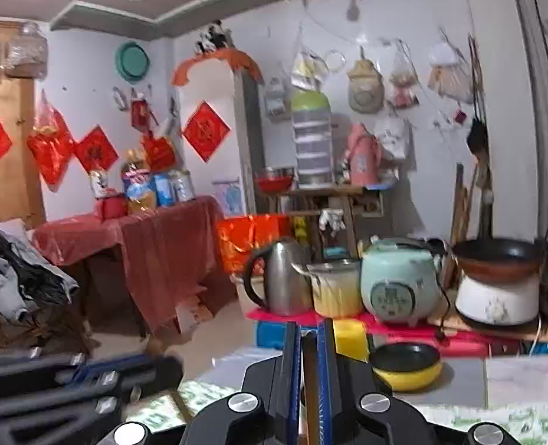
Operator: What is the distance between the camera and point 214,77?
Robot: 244.7 cm.
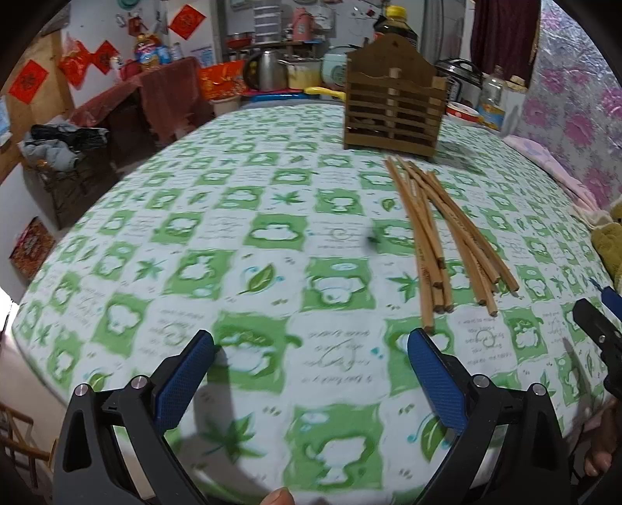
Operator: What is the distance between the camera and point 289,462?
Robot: 7.7 cm.
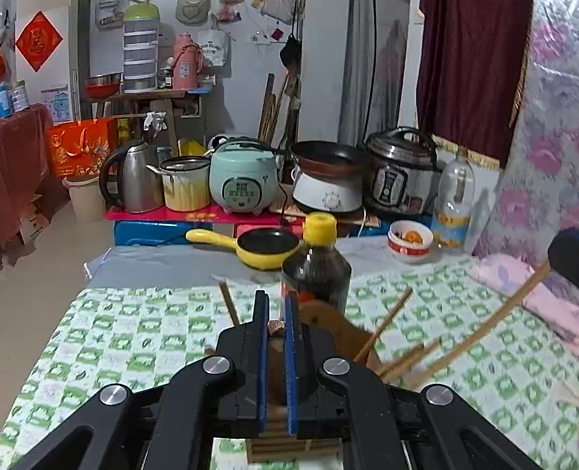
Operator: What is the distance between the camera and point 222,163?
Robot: 96.2 cm.
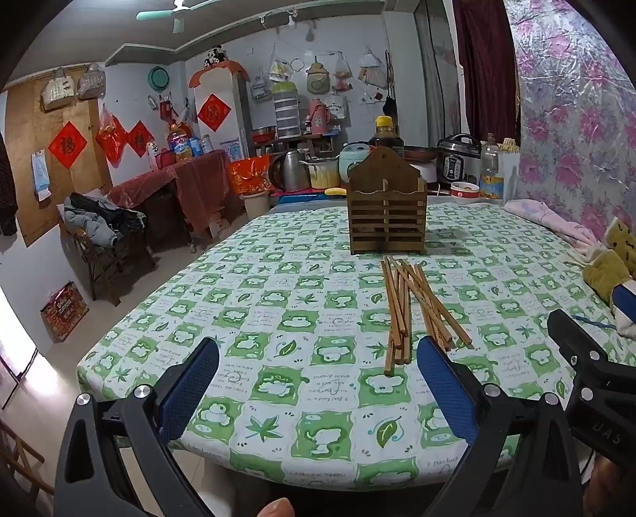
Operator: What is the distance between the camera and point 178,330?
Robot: 27.7 cm.
